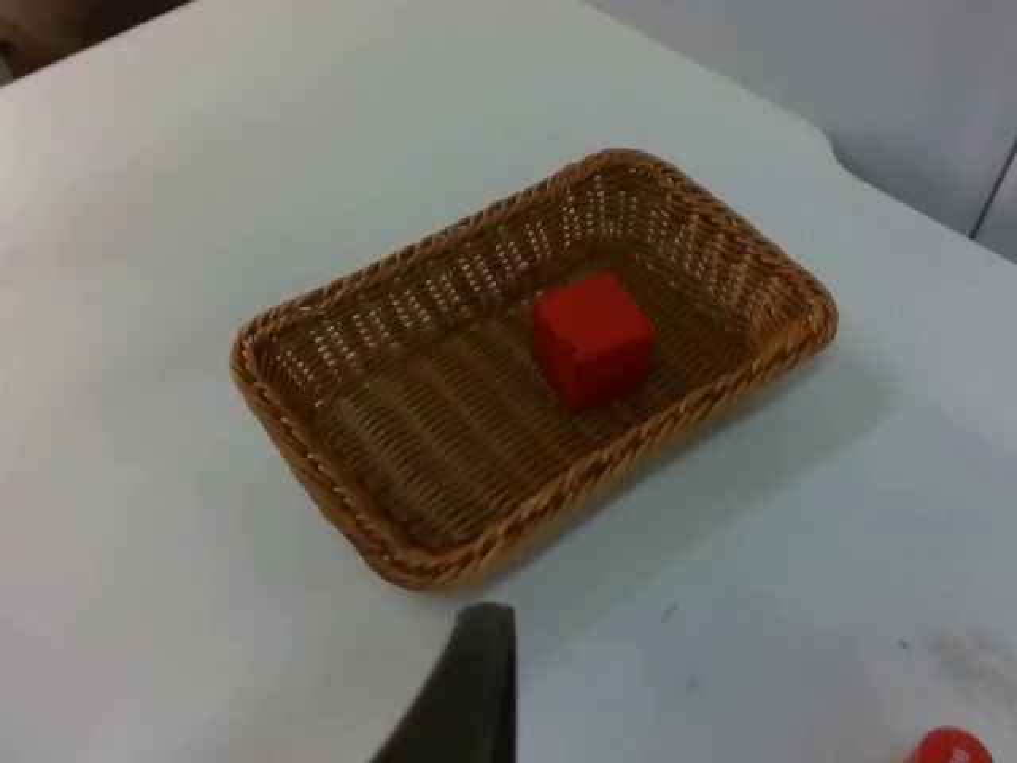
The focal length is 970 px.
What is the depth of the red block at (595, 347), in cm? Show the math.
Real size ≈ 6.7 cm
Opposite edges: (567, 286), (618, 396)
Apparent size = √((618 - 567)² + (396 - 286)²) = 121 px
Depth = focal length × real size / apparent size = 970 × 6.7 / 121 = 53.7 cm
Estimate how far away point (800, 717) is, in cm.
45.1
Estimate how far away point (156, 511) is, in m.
0.520
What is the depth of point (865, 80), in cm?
67.1
